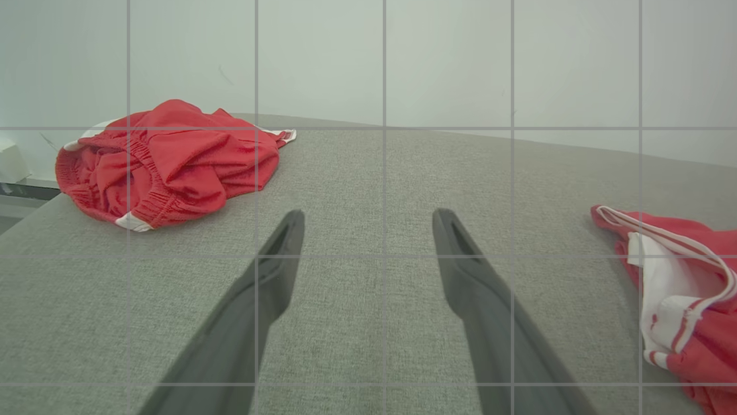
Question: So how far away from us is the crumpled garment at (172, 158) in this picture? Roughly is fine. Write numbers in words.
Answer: Twenty-five centimetres.

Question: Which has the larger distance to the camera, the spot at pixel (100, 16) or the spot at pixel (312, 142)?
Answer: The spot at pixel (100, 16).

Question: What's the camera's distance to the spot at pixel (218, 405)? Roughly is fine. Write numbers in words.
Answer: Six centimetres.

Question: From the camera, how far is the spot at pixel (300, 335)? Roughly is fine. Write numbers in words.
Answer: Nineteen centimetres.

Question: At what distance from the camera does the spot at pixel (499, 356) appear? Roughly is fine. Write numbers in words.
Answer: Six centimetres.

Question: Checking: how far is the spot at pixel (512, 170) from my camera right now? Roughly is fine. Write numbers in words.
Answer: Thirty-seven centimetres.

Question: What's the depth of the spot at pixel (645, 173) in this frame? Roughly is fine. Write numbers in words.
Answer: Forty centimetres.

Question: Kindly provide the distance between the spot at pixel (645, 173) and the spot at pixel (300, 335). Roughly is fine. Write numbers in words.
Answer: Forty-six centimetres.

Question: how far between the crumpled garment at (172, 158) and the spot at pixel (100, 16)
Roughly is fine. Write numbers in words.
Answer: Fifty-six centimetres.

